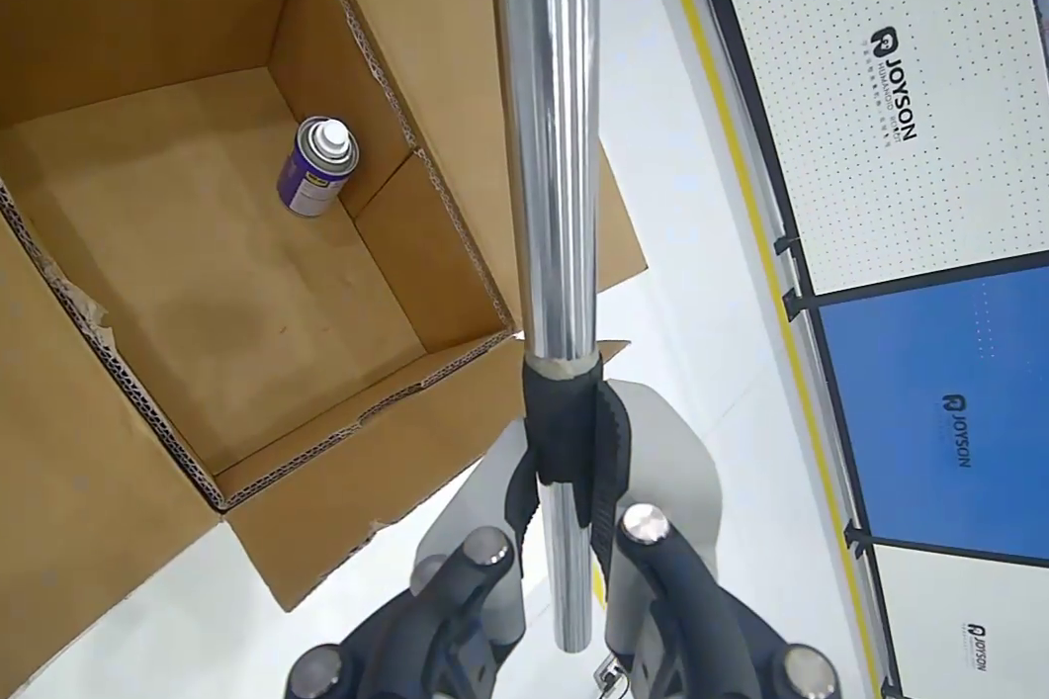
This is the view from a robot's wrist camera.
### Hey, how wide's the small purple spray can? No need to be exact. Answer in a sentence.
From the image, the width of the small purple spray can is estimated at 45 mm.

### Depth to the open cardboard box, please. No need to be exact. Answer in a sentence.
As far as I can tell, the open cardboard box is 219 mm from the camera.

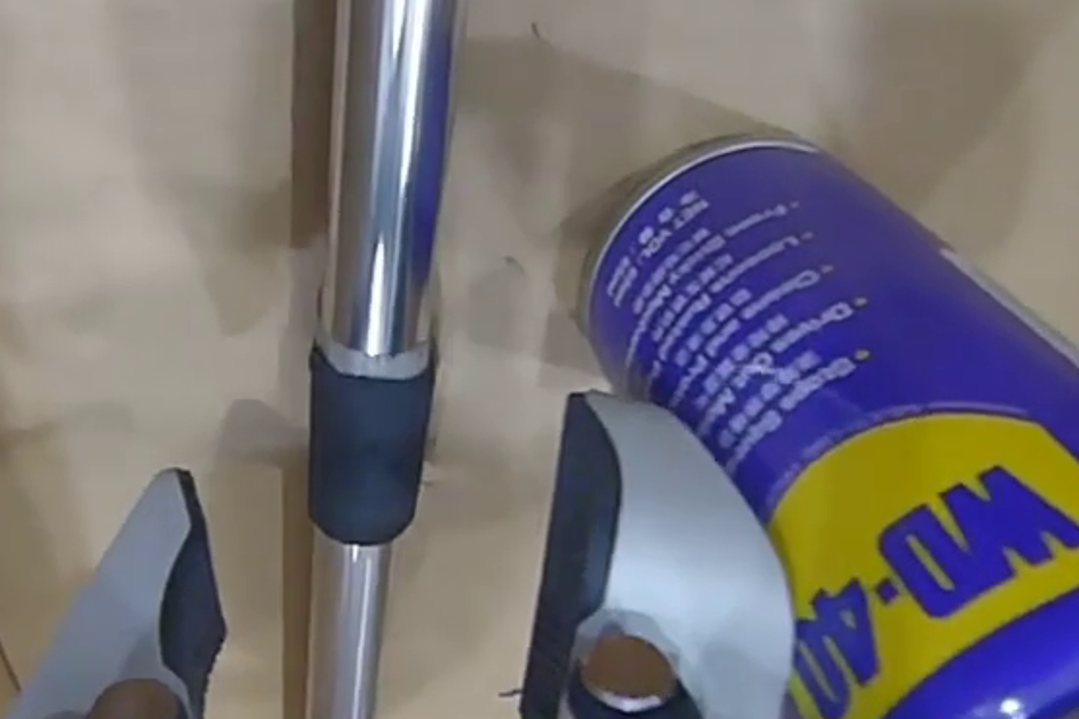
### Hey, how wide's the black sleeve? No need to be exact. Answer in a sentence.
From the image, the width of the black sleeve is estimated at 18 mm.

### Depth to the spray can, please. No need to be exact. Answer in a sentence.
As far as I can tell, the spray can is 83 mm from the camera.

